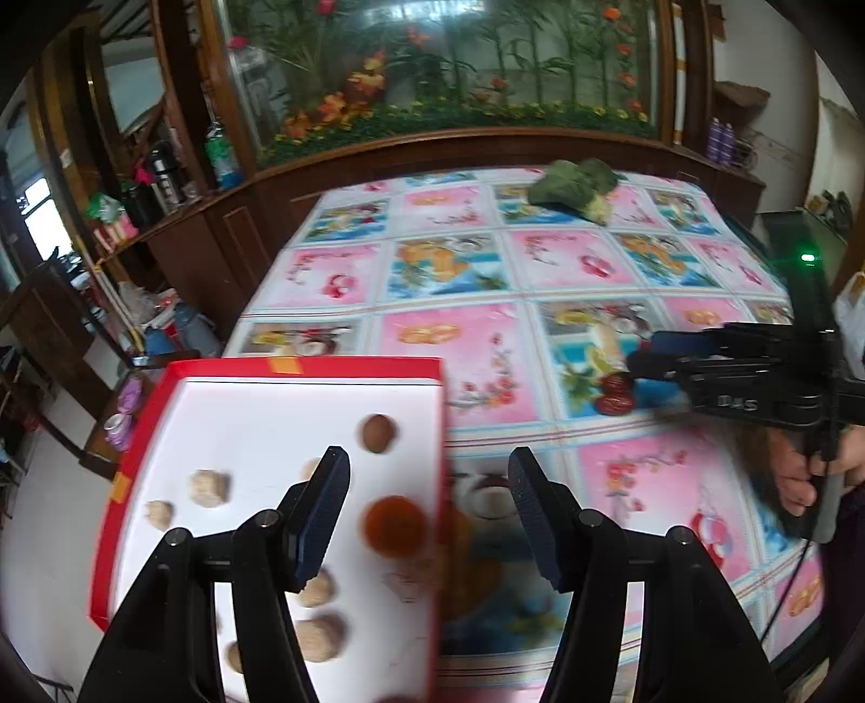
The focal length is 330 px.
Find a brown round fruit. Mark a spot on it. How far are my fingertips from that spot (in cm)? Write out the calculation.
Where the fingertips would meet: at (428, 453), depth ≈ 13.1 cm
Brown round fruit: at (377, 430), depth ≈ 20.7 cm
Ahead = object depth - fingertip depth = 20.7 - 13.1 = 7.6 cm
Right of the fingertips ≈ -3.3 cm
Down from the fingertips ≈ 0.6 cm
Distance = √(ahead² + right² + down²) = √(7.6² + (-3.3)² + 0.6²) = 8.3 cm
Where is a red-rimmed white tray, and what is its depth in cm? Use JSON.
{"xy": [253, 420], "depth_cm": 23.8}
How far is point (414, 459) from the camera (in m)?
0.211
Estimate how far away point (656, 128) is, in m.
0.903
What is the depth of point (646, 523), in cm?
16.0
